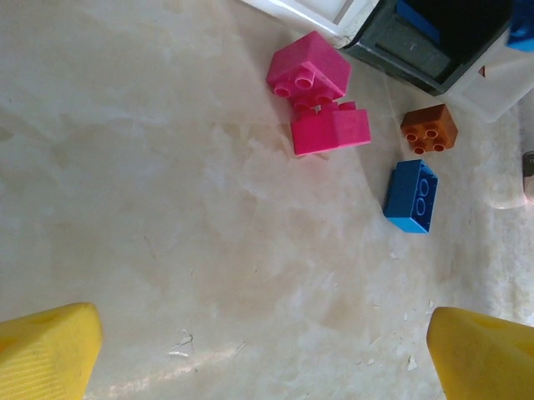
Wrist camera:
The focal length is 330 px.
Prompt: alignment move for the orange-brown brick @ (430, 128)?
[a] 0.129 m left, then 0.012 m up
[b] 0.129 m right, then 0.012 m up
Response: b

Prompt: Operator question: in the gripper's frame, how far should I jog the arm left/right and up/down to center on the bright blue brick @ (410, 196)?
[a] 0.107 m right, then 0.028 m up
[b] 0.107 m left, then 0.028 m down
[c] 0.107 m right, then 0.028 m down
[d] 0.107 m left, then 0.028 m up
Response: c

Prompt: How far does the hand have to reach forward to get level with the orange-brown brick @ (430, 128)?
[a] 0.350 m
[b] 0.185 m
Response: b

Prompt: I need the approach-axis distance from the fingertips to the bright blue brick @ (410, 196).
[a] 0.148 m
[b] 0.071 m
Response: a

